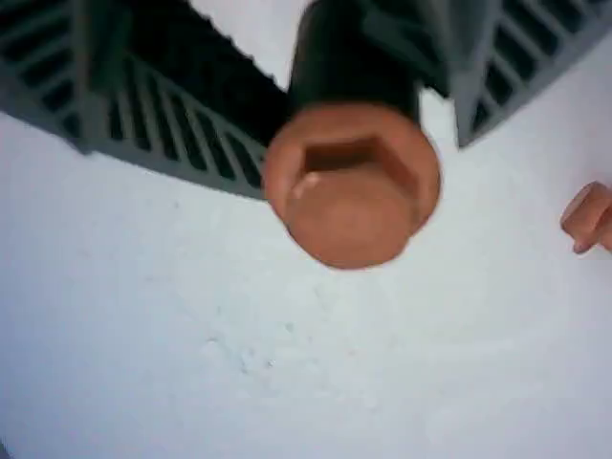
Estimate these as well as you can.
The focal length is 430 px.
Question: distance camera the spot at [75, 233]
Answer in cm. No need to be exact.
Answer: 24cm from the camera.

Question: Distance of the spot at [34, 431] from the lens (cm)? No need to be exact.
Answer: It's roughly 21cm from the lens.

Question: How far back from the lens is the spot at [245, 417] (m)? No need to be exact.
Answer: That's 0.23m.

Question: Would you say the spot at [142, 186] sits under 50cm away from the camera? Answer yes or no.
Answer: yes

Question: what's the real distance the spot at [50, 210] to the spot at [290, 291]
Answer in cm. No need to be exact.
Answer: Looks like 14cm.

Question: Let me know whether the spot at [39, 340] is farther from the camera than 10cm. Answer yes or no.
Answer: yes

